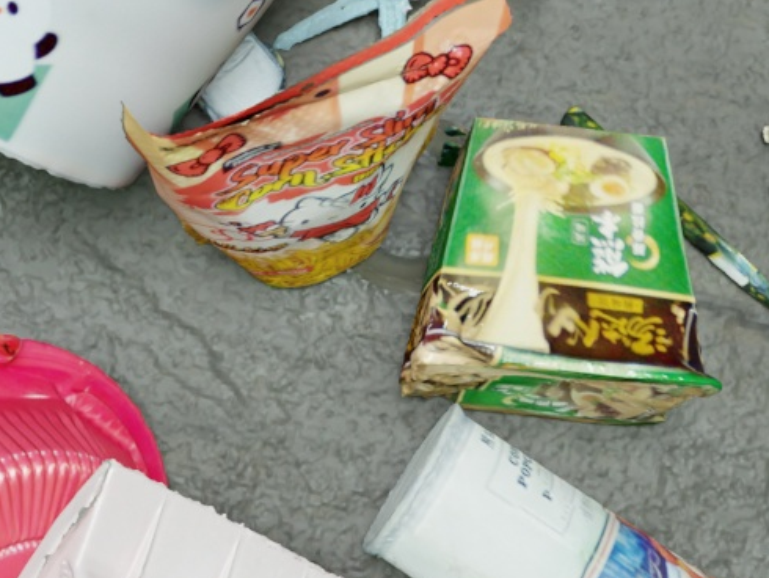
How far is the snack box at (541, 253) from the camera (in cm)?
59.0
